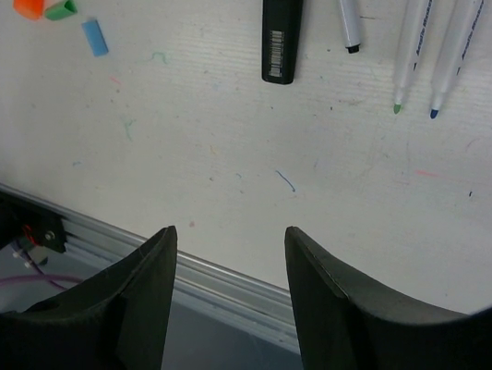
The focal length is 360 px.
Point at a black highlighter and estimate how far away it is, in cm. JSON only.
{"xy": [283, 28], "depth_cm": 24.0}
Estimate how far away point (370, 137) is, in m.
0.264
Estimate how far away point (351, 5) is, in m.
0.224
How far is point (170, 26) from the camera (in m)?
0.290
